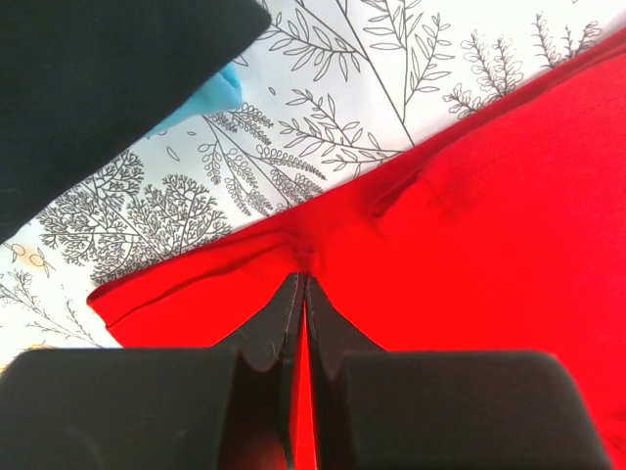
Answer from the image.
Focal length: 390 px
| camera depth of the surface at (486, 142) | 132 millimeters. |
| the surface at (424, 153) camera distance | 141 millimeters. |
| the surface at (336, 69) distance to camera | 129 millimeters. |
